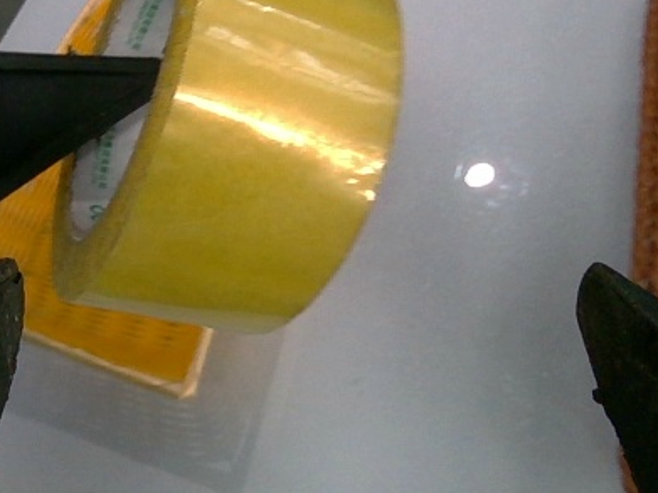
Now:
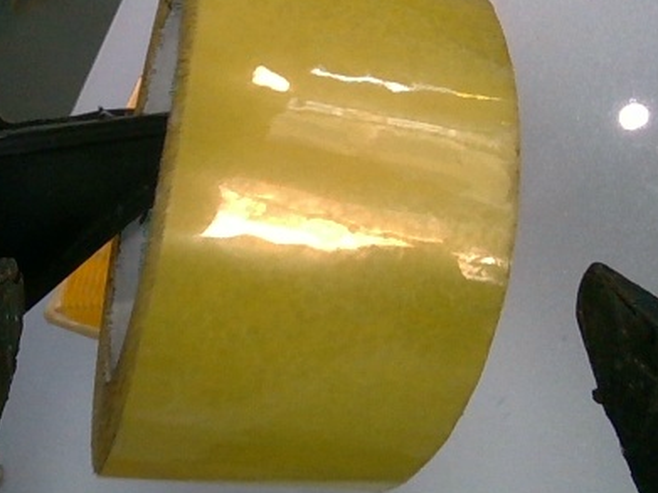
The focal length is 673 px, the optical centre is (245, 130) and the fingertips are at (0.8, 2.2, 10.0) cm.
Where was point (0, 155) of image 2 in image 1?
out of view
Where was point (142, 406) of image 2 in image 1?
[141, 223]
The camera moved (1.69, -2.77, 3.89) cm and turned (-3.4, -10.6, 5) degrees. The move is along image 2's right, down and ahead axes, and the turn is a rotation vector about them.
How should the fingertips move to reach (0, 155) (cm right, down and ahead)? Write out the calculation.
Match in image 1: out of view, so can't triangulate
Depth ≈ 14.1 cm
Right of the camera = (x - centre x) × depth / focal length = (0 - 245) × 14.1 / 673 = -5.1 cm
Down from the camera = (y - centre y) × depth / focal length = (155 - 130) × 14.1 / 673 = 0.5 cm
Offset = (right, down, depth) - fingertips = (-5.1, 0.5, 14.1) - (0.8, 2.2, 10.0) = (-5.9, -1.7, 4.1) cm
Is that point where the fingertips would close? no
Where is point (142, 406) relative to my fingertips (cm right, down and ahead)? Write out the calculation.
Match in image 1: (141, 223)
Lens distortion: small
Corrected for the turn = (141, 223) rotated by (3.4, 10.6, -5) degrees = (273, 185)
Shift in y = 185 - 406 = -221 px
Pixels from centre = 185 - 130 = 55 px
Depth = (focal length × move down - pixels from centre × move ahead) / shift = (673 × (-2.77) - 55 × 3.89) / (-221) = (-1864.21 - 213.95) / (-221) = -2078.16 / (-221) = 9.4 cm
Right of the camera = (x - centre x) × depth / focal length = (142 - 245) × 9.4 / 673 = -1.4 cm
Down from the camera = (y - centre y) × depth / focal length = (406 - 130) × 9.4 / 673 = 3.9 cm
Offset = (right, down, depth) - fingertips = (-1.4, 3.9, 9.4) - (0.8, 2.2, 10.0) = (-2.2, 1.7, -0.6) cm
Is that point where the fingertips would close? maybe
